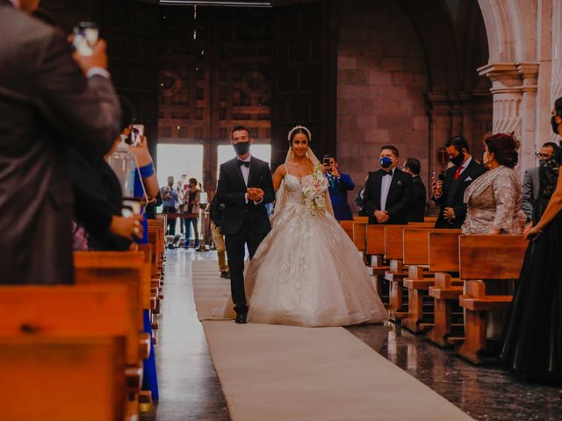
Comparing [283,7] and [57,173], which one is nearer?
[57,173]

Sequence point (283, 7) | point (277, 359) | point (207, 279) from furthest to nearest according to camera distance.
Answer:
point (283, 7) → point (207, 279) → point (277, 359)

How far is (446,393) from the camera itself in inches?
237

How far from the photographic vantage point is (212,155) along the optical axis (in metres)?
22.1

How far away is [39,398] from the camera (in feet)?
7.49

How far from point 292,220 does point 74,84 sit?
7.07 metres

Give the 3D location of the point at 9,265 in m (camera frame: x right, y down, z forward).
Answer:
(-0.69, 0.14, 2.59)

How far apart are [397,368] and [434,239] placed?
155 cm

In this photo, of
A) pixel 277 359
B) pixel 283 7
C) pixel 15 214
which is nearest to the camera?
pixel 15 214

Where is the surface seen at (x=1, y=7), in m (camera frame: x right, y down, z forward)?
(-0.72, -0.52, 2.60)

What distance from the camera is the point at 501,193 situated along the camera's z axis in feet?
24.7

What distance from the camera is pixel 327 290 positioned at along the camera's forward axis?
9.09 meters

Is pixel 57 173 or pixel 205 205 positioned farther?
pixel 205 205

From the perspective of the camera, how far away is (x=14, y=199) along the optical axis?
2.56 meters

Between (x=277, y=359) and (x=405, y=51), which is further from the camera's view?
(x=405, y=51)

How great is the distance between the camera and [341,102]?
20.2m

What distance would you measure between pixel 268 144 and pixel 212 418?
55.6ft

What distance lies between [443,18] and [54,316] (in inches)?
719

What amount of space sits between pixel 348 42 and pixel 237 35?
113 inches

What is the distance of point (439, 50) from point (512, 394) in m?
14.9

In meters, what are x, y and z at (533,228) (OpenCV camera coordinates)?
(1.57, 0.11, 6.32)

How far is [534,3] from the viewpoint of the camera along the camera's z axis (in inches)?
496

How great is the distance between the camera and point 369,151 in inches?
798
